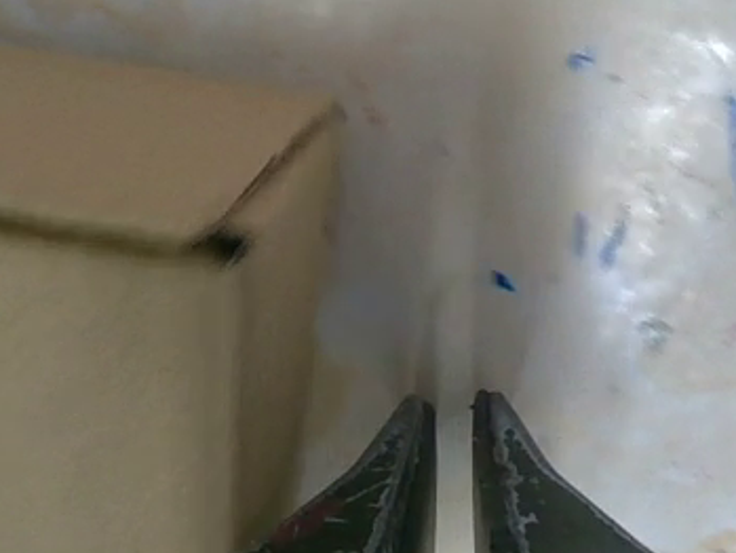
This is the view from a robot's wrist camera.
(1) Checking: how far is the point at column 650, row 338 from my camera right now in centimeters? Roughly is fine.
Solution: 14
(2) Between the point at column 106, row 406 and the point at column 395, row 47, which is at greater depth?
Solution: point at column 395, row 47
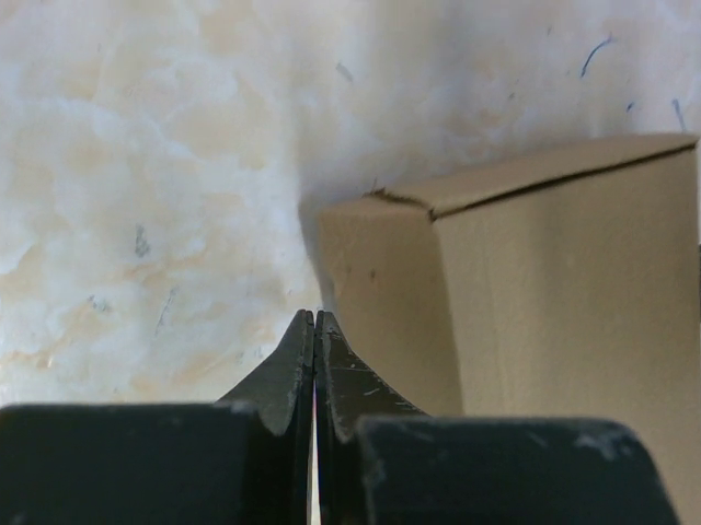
(3) Checking: how far is the point at column 699, row 147 from my camera right now in centimeters? Roughly is fine.
Solution: 22
(4) Between the point at column 688, row 298 and the point at column 509, row 407, which is at greater depth?
Solution: point at column 688, row 298
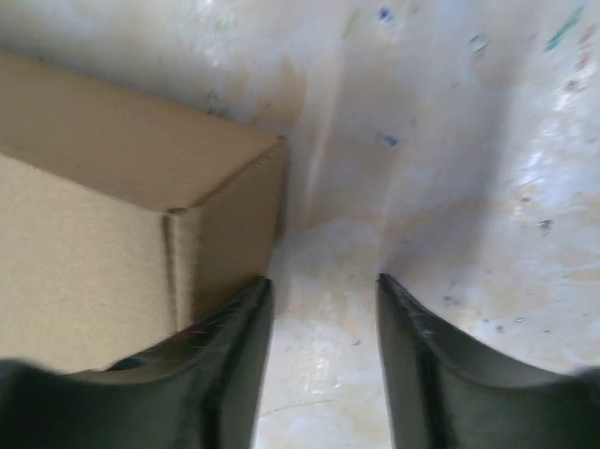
(5) Checking: how far is the point at column 133, row 143 from my camera right now in centimeters? Roughly is fine.
Solution: 11
(6) Between the point at column 575, row 342 and the point at column 270, row 422, which is at greater depth?
Solution: point at column 270, row 422
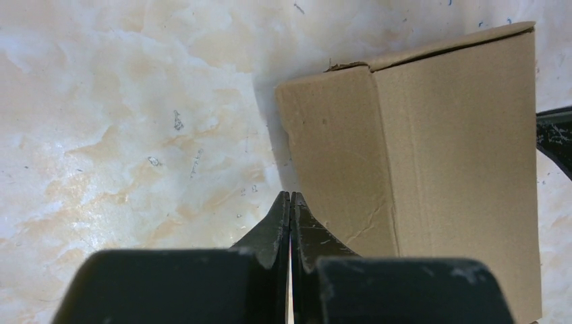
(7) Checking: how far is the point at column 292, row 181 from my camera right now in centimeters? Roughly is fine.
Solution: 18
(8) Between the point at column 250, row 31 and the point at column 400, row 105, which is at greater depth?
Solution: point at column 250, row 31
